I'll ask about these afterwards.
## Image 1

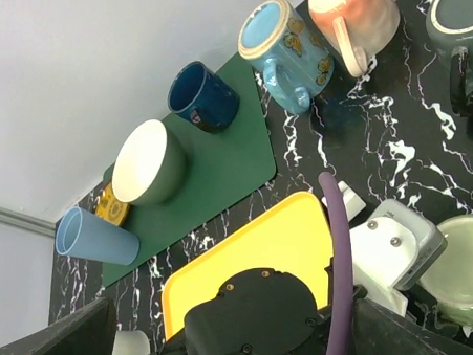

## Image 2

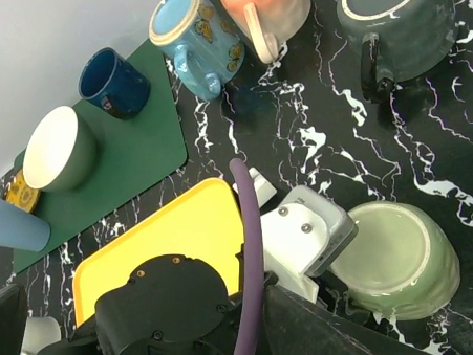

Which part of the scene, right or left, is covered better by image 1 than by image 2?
Left
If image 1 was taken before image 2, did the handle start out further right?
Yes
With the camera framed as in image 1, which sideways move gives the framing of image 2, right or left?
Right
